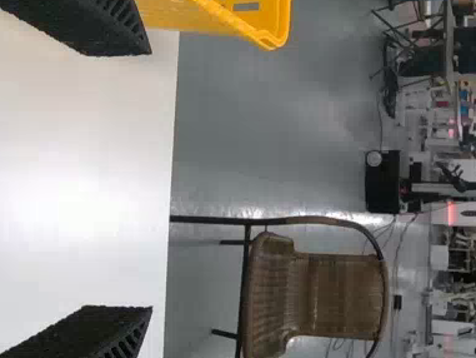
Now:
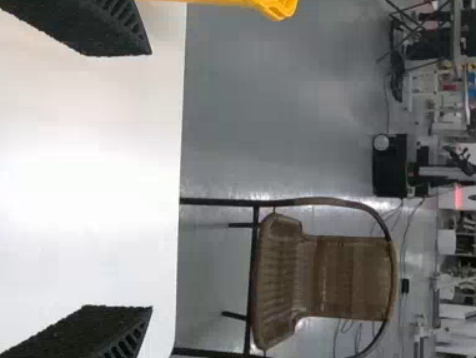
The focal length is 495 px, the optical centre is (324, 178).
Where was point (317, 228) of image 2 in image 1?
[309, 246]
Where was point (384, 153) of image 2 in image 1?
[377, 169]
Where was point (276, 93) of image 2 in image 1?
[270, 110]
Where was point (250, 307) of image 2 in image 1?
[241, 326]
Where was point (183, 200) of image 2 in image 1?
[174, 218]
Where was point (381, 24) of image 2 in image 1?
[375, 41]
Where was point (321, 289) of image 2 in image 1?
[312, 308]
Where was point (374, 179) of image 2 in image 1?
[366, 195]
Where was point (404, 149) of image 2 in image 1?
[396, 165]
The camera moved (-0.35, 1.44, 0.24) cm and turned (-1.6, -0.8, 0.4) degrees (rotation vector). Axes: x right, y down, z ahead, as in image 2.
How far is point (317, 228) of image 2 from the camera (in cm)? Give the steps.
Match in image 1: (309, 246)
Lens distortion: small
Without the rotation = (309, 246) rotated by (1.6, 0.8, -0.4) degrees = (316, 232)
Parallax in y = 232 - 228 = 4 px, too small to triangulate
Depth ≈ 318.0 cm
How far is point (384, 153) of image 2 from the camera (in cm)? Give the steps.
Match in image 1: (377, 169)
Lens distortion: small
Without the rotation = (377, 169) rotated by (1.6, 0.8, -0.4) degrees = (384, 155)
Parallax in y = 155 - 153 = 2 px, too small to triangulate
Depth ≈ 452.1 cm
